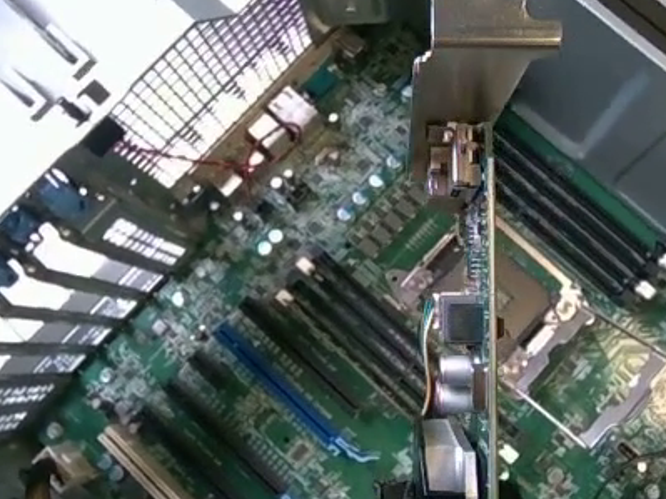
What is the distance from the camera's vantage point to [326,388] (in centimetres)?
35.7

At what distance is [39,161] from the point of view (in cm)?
24.5

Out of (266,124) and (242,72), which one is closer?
(242,72)

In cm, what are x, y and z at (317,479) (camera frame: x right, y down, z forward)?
(-0.8, 12.6, 36.0)

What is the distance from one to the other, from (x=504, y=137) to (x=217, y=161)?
0.165 meters

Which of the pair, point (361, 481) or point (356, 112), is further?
point (356, 112)

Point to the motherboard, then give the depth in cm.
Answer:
(282, 367), 37.2 cm

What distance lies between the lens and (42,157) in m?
0.245

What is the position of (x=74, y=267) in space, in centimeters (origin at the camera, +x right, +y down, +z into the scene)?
(-11.5, 0.8, 30.4)

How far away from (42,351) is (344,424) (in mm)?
158

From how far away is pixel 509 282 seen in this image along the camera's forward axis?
0.362 metres

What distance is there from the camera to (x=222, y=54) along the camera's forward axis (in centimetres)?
30.4

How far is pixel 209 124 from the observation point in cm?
34.3

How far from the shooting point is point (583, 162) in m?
0.360

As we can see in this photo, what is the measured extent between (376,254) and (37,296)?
17.2 cm

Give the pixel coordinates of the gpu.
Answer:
(463, 351)

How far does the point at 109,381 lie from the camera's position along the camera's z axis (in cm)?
38.5

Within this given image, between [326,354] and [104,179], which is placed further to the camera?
[326,354]

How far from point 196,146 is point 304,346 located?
0.123 m
